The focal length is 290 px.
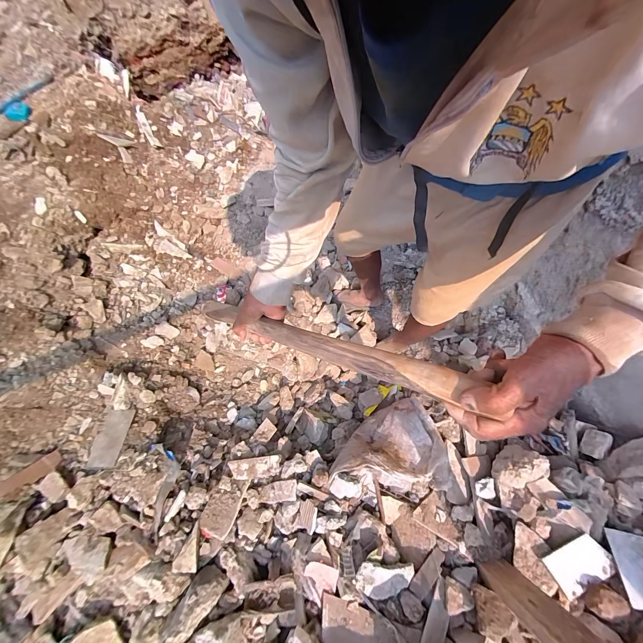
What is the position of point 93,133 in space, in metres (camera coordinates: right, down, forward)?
(-1.045, -0.861, 1.326)

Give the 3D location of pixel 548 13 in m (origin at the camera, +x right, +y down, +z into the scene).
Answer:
(0.076, -0.104, 0.097)

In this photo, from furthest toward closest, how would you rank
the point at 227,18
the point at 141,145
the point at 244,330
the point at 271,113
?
1. the point at 141,145
2. the point at 244,330
3. the point at 271,113
4. the point at 227,18

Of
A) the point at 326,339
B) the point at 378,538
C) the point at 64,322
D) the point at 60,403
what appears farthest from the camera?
the point at 64,322

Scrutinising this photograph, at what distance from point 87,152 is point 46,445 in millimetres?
1229

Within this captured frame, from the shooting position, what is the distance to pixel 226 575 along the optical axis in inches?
25.50

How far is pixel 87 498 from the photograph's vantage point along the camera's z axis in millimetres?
711

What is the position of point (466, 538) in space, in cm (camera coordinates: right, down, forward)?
(34.5, 51.5, 68.6)

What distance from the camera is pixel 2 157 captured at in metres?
1.382

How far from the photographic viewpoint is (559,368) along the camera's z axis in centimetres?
24.3

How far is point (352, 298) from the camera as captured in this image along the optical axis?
1206 millimetres

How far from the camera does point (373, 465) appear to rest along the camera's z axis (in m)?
0.681

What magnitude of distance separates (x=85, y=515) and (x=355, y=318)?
3.258ft

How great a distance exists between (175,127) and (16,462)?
1.444 m

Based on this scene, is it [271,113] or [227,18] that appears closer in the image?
[227,18]

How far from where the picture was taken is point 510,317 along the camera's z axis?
3.405ft

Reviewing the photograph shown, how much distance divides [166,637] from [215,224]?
49.72 inches

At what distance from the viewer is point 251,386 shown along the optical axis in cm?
109.5

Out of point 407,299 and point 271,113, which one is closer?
point 271,113

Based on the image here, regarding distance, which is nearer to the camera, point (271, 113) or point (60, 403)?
point (271, 113)

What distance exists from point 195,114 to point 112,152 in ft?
1.372

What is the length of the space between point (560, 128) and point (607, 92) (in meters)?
0.045

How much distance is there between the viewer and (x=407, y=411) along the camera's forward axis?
31.02 inches
